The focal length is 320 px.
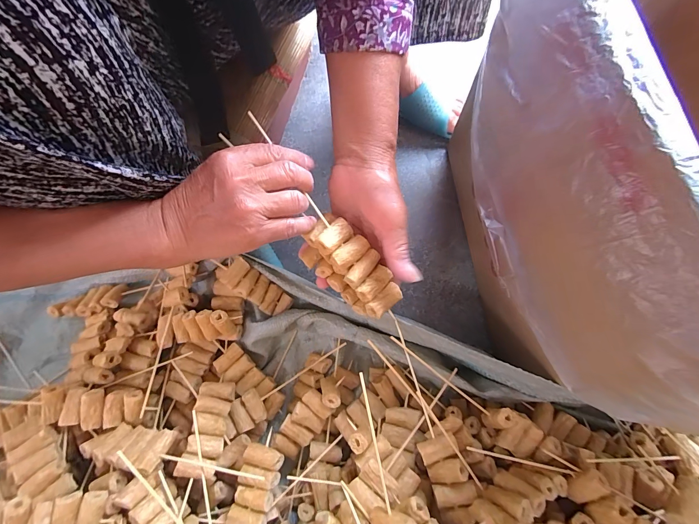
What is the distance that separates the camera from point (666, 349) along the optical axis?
0.156 meters

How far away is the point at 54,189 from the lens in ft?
0.673

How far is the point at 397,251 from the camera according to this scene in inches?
11.26

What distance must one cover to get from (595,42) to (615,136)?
0.195 feet

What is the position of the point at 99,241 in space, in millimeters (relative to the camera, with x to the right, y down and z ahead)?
(-184, -15, 239)

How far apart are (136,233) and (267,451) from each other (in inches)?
9.80

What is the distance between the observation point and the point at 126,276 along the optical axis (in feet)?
1.531

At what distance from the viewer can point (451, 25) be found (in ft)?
1.435

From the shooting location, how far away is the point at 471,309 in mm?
468

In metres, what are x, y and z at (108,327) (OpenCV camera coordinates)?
(-0.324, 0.088, 0.436)

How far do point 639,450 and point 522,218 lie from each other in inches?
11.78

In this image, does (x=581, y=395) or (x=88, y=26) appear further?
(x=581, y=395)

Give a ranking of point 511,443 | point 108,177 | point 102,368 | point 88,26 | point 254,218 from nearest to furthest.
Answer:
point 88,26
point 108,177
point 254,218
point 511,443
point 102,368

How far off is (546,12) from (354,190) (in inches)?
7.14

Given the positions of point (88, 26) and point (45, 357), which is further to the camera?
point (45, 357)

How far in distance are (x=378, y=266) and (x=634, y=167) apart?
0.658ft

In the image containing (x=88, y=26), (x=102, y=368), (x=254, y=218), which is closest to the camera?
(x=88, y=26)

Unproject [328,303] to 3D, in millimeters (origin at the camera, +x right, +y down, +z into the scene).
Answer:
(-27, 53, 410)

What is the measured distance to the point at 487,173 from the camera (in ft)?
0.914

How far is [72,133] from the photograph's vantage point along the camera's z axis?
18.3 centimetres

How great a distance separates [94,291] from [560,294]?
54.8 centimetres

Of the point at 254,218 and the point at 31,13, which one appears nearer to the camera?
the point at 31,13

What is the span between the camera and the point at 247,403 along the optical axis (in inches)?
15.43
